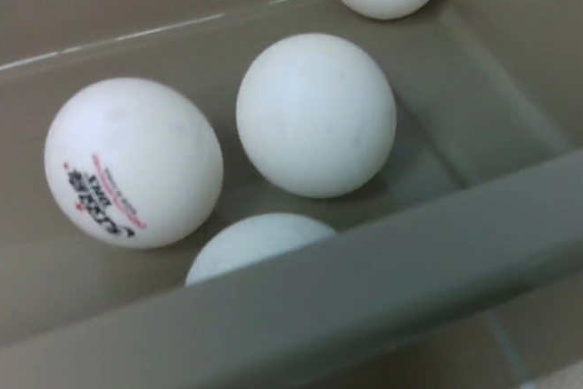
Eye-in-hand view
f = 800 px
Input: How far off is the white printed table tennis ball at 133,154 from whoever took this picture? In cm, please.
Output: About 18.1 cm.
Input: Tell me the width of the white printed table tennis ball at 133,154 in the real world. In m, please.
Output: I'd put it at 0.039 m.
